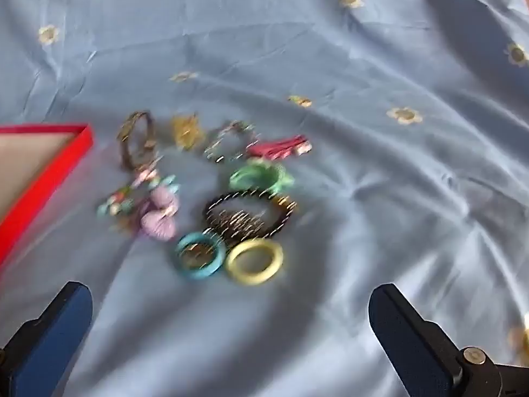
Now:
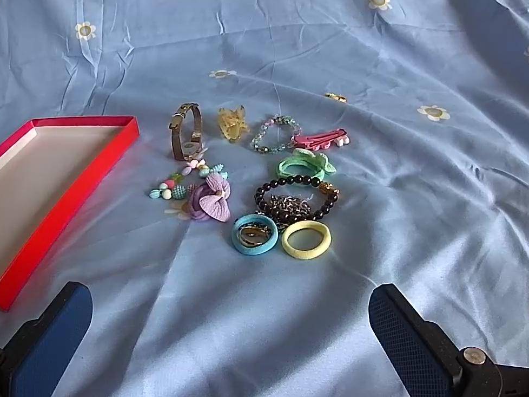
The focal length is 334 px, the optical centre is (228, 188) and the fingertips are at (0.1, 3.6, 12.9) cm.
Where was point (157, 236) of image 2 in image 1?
[99, 256]
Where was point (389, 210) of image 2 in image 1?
[348, 227]
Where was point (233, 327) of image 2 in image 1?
[169, 359]
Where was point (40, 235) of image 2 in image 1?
out of view
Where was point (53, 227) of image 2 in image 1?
[3, 242]
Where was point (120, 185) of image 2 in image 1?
[71, 198]
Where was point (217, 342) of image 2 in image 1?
[152, 375]
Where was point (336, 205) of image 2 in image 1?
[291, 221]
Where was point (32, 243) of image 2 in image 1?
out of view
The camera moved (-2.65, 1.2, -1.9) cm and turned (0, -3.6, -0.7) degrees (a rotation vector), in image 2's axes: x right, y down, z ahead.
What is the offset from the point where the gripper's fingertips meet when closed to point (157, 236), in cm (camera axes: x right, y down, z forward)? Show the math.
Match in image 1: (99, 256)
Lens distortion: too large to triangulate
Depth ≈ 26.8 cm
Right of the camera ≈ -5.9 cm
Down from the camera ≈ 4.0 cm
From the fingertips = (right, down, depth) - fingertips = (-5.9, 4.0, 26.8) - (0.1, 3.6, 12.9) = (-6.0, 0.4, 13.9) cm
Between the fingers? no
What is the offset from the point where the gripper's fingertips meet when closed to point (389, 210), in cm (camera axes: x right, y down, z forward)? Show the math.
Match in image 1: (348, 227)
Lens distortion: significant, but it mostly cancels in the depth
Without the rotation = (348, 227) rotated by (0, 3.6, 0.7) degrees = (372, 230)
Disparity in y = 230 - 210 = 20 px
Pixels from centre = 230 - 188 = 42 px
Depth = (focal length × move down - pixels from centre × move ahead) / disparity = (334 × 1.2 - 42 × (-1.9)) / 20 = (400.8 - (-79.8)) / 20 = 480.6 / 20 = 24.0 cm
Right of the camera ≈ 12.6 cm
Down from the camera ≈ 1.8 cm
From the fingertips = (right, down, depth) - fingertips = (12.6, 1.8, 24.0) - (0.1, 3.6, 12.9) = (12.5, -1.8, 11.1) cm
Between the fingers? no
